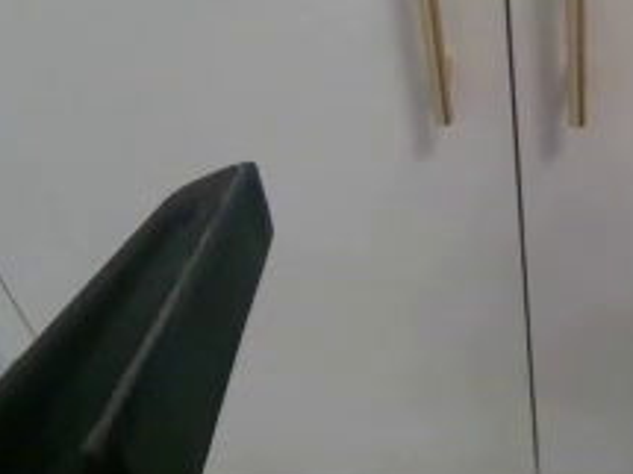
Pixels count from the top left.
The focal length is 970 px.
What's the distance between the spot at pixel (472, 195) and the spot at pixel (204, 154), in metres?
A string stretched from the spot at pixel (472, 195) to the spot at pixel (204, 154) would measure 0.18 metres.

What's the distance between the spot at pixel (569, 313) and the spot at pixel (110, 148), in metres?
A string stretched from the spot at pixel (569, 313) to the spot at pixel (110, 148) would measure 0.36 metres.

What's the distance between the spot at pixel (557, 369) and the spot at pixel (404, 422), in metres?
A string stretched from the spot at pixel (557, 369) to the spot at pixel (404, 422) would measure 0.16 metres.

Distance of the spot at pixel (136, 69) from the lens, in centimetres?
The depth of the spot at pixel (136, 69) is 65 centimetres.

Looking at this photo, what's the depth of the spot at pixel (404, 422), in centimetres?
Seen from the camera, the spot at pixel (404, 422) lies at a depth of 89 centimetres.

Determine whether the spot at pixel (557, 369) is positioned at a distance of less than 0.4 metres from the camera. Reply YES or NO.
NO

